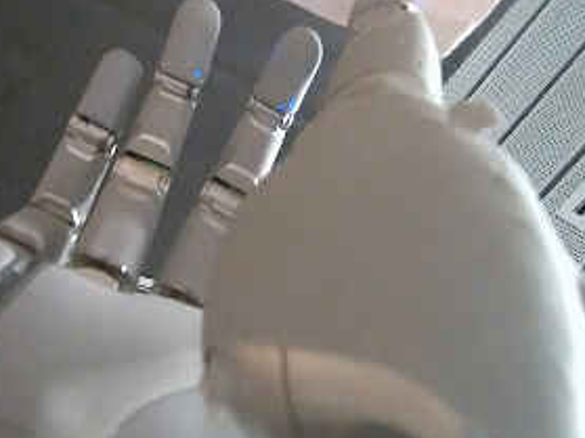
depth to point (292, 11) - 0.661 metres.
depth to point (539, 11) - 1.443 metres.
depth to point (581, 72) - 1.361 metres.
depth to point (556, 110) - 1.367 metres.
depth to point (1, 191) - 0.606 metres.
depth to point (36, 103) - 0.561 metres.
